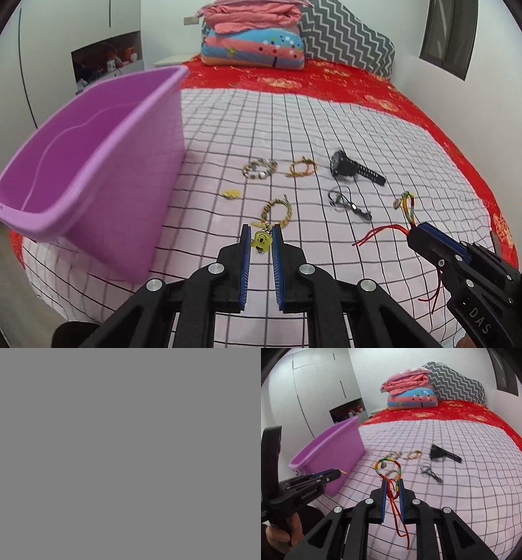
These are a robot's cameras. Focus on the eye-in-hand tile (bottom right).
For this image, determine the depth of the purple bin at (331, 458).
The depth is 30.2 cm.
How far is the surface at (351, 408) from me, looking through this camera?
Depth: 225.1 cm.
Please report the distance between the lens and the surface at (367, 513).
It's 6.8 cm away.
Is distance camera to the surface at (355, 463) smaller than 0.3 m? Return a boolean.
False
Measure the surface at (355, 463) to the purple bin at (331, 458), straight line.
approx 14.8 cm
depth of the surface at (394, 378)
It's 98.1 cm away.
